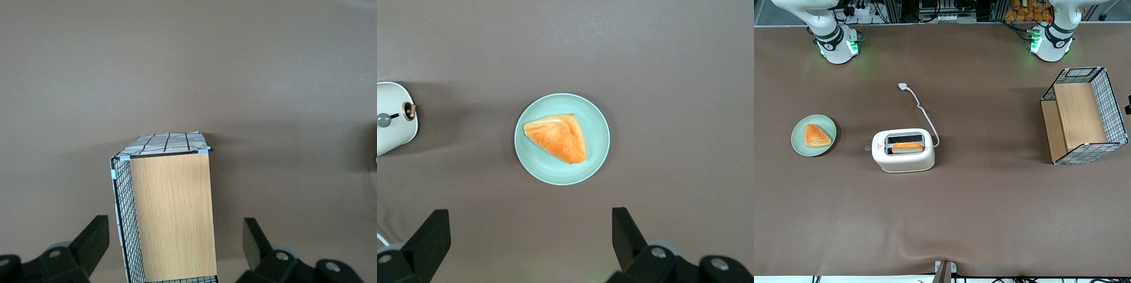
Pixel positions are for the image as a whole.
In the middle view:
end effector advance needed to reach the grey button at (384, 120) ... 11.8 inches.
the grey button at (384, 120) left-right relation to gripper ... Left.
